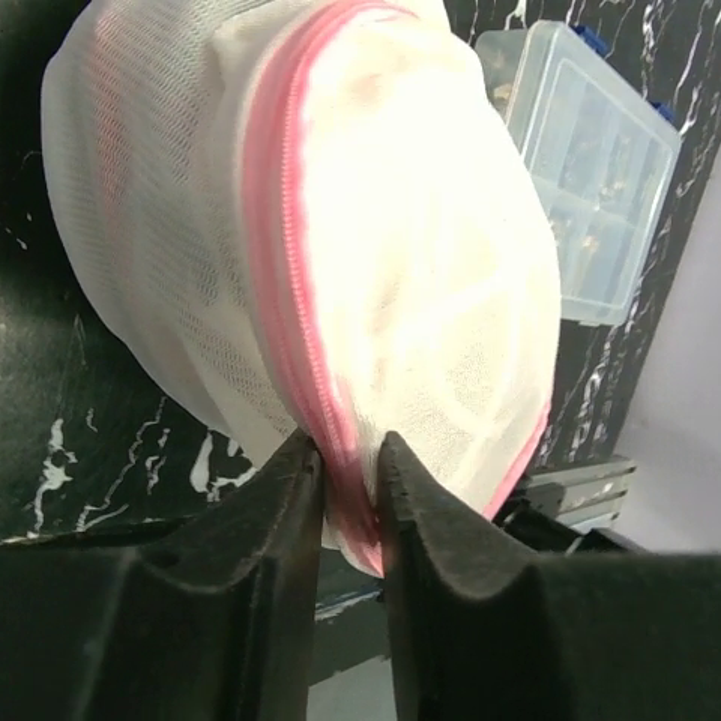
the bag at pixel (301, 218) separation from fingertips = 6 cm
